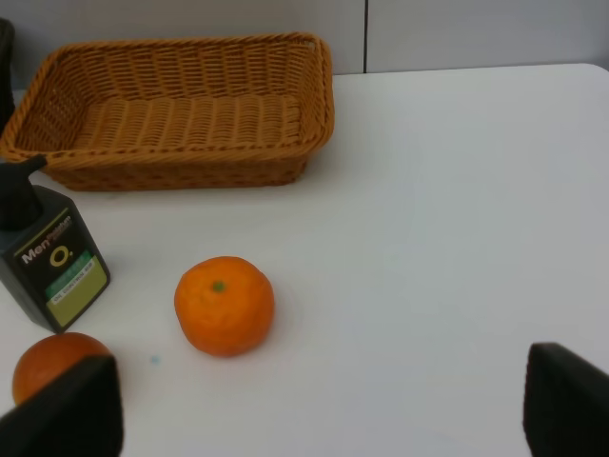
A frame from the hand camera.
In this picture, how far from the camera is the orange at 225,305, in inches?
15.3 in.
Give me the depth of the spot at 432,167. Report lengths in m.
0.549 m.
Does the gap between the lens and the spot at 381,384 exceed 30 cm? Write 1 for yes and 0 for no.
1
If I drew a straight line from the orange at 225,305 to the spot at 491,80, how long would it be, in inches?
16.5 in.
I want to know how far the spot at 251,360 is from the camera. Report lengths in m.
0.421 m.
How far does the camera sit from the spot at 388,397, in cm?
39.3 cm.
